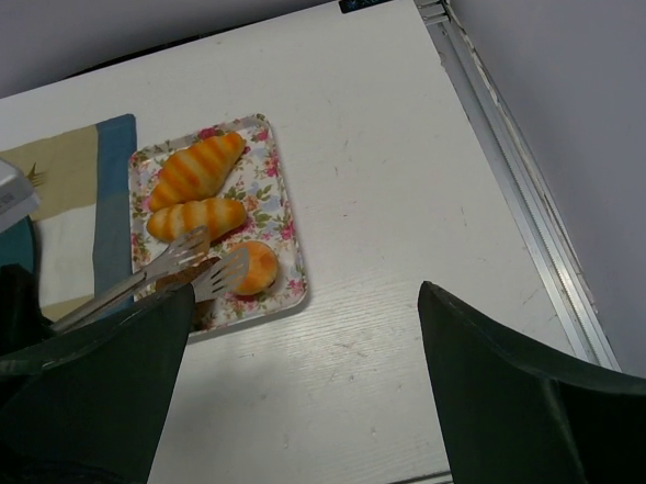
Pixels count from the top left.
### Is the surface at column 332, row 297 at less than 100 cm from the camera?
yes

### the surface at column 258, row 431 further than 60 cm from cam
no

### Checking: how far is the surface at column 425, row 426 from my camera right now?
Looks like 43.0 cm.

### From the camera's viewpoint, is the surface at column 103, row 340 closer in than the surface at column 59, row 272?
yes

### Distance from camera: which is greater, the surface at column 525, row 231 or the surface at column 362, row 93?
My answer is the surface at column 362, row 93.

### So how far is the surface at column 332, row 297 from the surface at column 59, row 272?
Just about 37.3 cm.

